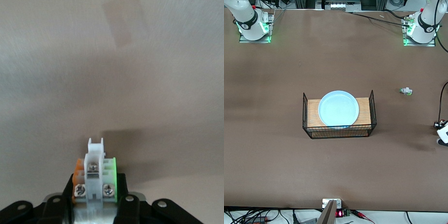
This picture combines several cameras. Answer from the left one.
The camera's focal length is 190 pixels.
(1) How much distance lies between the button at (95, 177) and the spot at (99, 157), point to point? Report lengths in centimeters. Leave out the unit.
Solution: 1.3
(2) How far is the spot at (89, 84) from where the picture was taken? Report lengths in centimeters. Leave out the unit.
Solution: 13.3
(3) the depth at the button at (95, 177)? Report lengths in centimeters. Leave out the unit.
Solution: 11.3
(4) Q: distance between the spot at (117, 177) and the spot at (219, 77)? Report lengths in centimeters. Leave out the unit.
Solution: 10.5
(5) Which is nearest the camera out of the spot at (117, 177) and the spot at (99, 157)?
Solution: spot at (99, 157)
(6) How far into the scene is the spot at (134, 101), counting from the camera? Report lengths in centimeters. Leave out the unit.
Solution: 13.6
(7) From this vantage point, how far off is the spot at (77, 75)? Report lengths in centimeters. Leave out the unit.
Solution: 13.2
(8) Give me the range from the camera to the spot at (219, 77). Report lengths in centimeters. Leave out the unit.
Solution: 12.8
